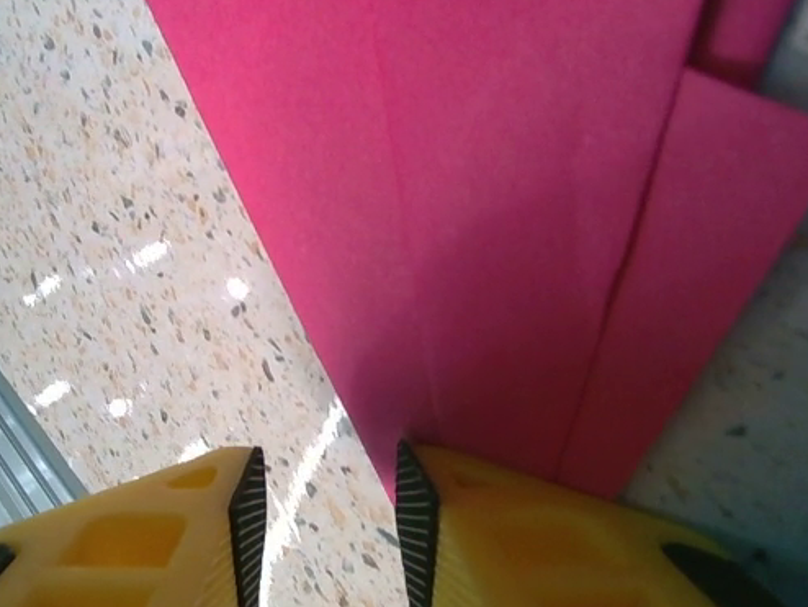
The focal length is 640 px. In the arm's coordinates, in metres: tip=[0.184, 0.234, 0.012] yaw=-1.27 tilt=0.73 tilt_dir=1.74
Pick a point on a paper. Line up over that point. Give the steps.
Paper: at (429, 41)
Going straight down, the gripper lands at: (367, 451)
Offset right in the image ≈ 0.009 m
Offset up in the image ≈ 0.061 m
Image right, in the arm's axes = (cos(yaw), sin(yaw)) = (cos(-1.27), sin(-1.27)) = (0.296, -0.955)
Image up, in the arm's axes = (-sin(yaw), cos(yaw)) = (0.955, 0.296)
Move = offset right · image right + offset up · image up = 0.009 · (0.296, -0.955) + 0.061 · (0.955, 0.296) = (0.061, 0.009) m
New position = tip + move = (0.184, 0.234) + (0.061, 0.009) = (0.245, 0.243) m
Distance to move = √(0.061² + 0.009²) = 0.062 m
Lined up before moving (within 0.02 m)? 0.062 ≥ 0.02, so no
